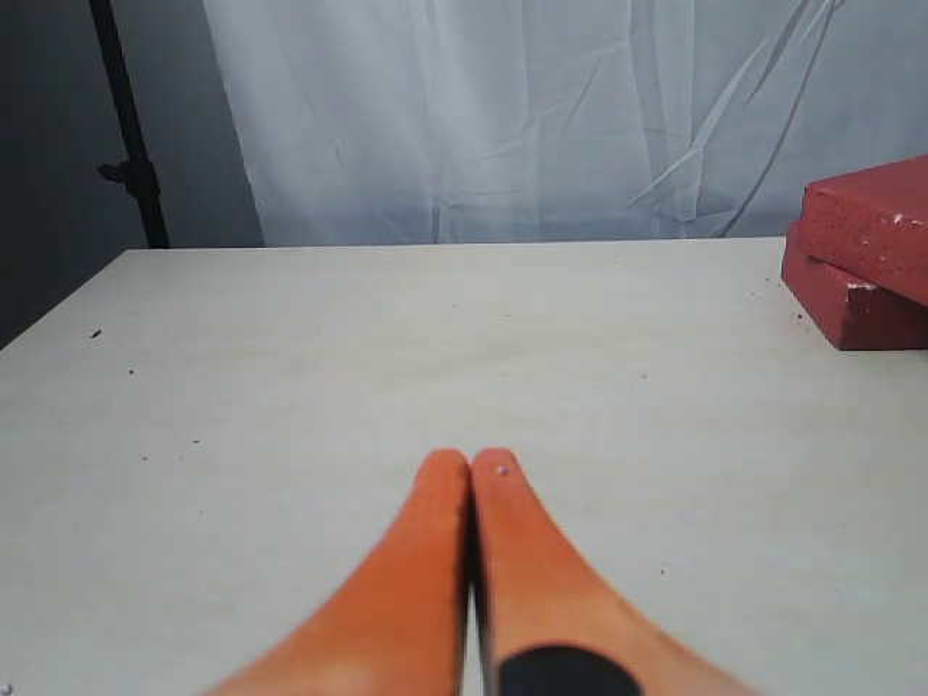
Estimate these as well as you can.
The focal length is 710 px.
From the end effector fingertips to the brick seen at (859, 315) it is 445 millimetres.
